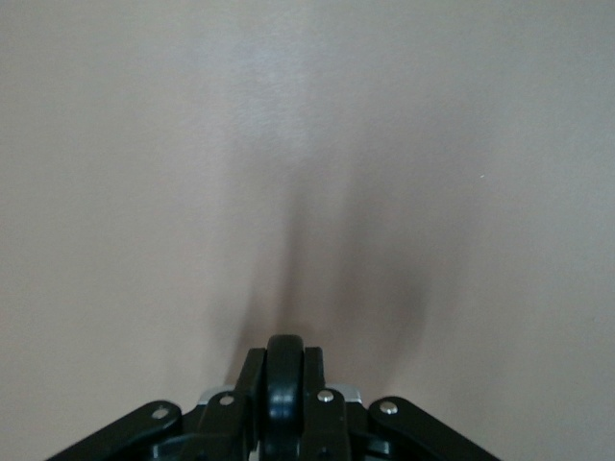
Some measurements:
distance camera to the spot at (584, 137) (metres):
0.185
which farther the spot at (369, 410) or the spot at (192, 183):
spot at (192, 183)
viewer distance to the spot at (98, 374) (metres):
0.212
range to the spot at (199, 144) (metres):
0.188
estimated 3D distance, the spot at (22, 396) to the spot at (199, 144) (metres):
0.182
